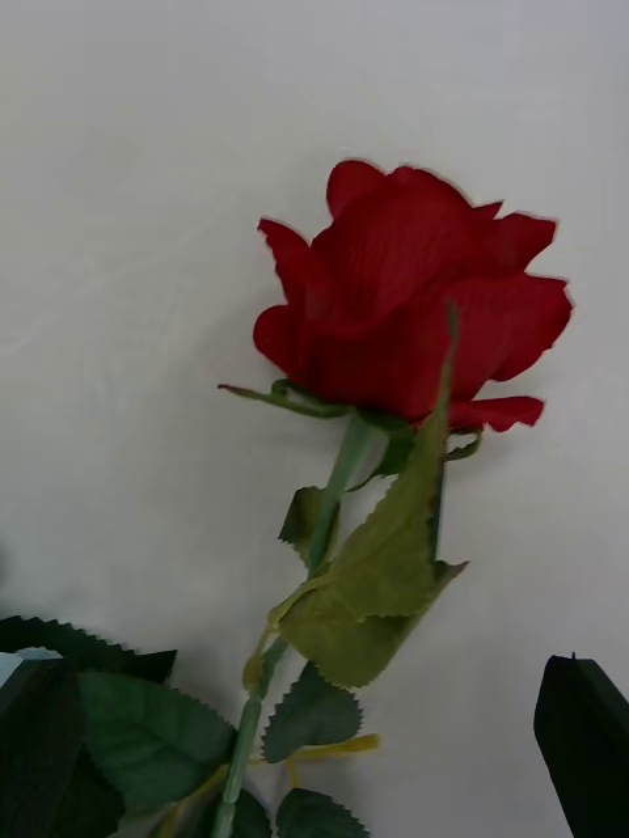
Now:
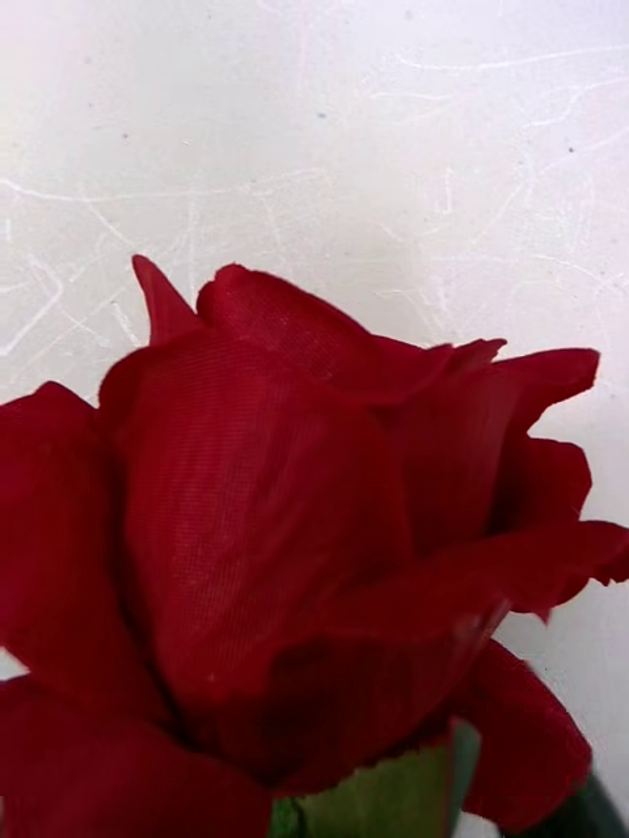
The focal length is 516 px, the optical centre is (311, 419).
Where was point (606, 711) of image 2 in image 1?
[538, 480]
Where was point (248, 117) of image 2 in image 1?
[353, 110]
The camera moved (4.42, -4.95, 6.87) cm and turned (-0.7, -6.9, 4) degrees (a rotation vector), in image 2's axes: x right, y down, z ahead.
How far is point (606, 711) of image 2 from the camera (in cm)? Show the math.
Same point in image 1: (538, 480)
Lens distortion: small
Without the rotation = (538, 480) rotated by (0.7, 6.9, -4) degrees = (620, 458)
Shift in y = 458 - 711 = -253 px
Pixels from centre = 458 - 419 = 39 px
Depth = (focal length * move down - pixels from centre * move ahead) / shift = (516 * (-4.95) - 39 * 6.87) / (-253) = (-2554.2 - 267.93) / (-253) = -2822.13 / (-253) = 11.2 cm
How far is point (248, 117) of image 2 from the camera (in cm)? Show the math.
Same point in image 1: (353, 110)
Lens distortion: small
Without the rotation = (353, 110) rotated by (0.7, 6.9, -4) degrees = (394, 92)
Shift in x = 394 - 248 = 146 px
Pixels from centre = 394 - 311 = 83 px
Depth = (focal length * move right - pixels from centre * move ahead) / shift = (516 * 4.42 - 83 * 6.87) / 146 = (2280.72 - 570.21) / 146 = 1710.51 / 146 = 11.7 cm
